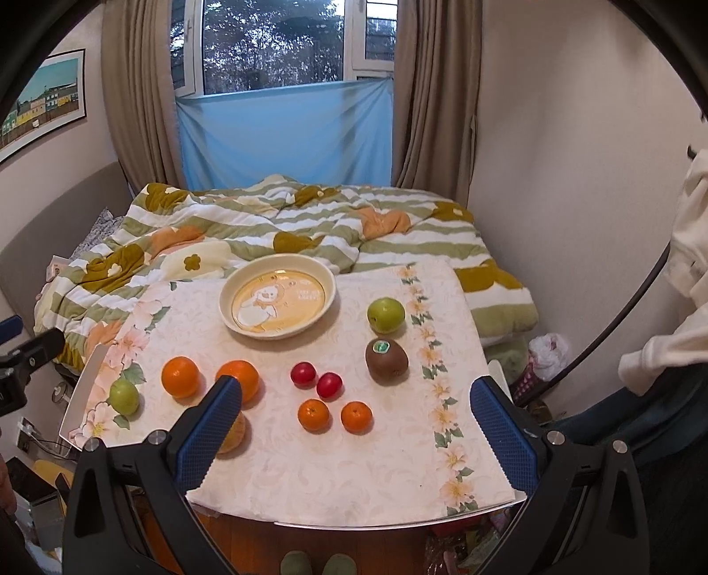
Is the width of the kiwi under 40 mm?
no

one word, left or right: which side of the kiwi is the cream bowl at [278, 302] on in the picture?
left

